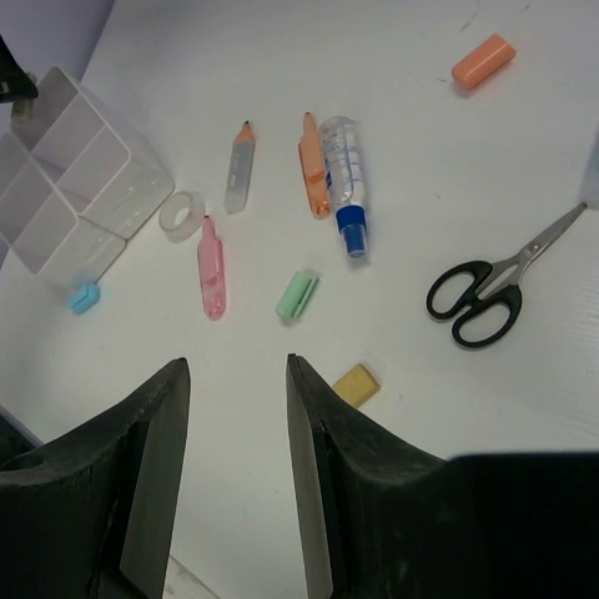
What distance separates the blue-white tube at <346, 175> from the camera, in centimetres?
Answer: 39.6cm.
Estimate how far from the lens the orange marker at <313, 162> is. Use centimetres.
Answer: 44.2cm.
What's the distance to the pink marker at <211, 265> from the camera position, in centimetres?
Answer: 48.3cm.
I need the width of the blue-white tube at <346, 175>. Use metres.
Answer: 0.030m.
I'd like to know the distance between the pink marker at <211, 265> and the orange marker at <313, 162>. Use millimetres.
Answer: 136mm.
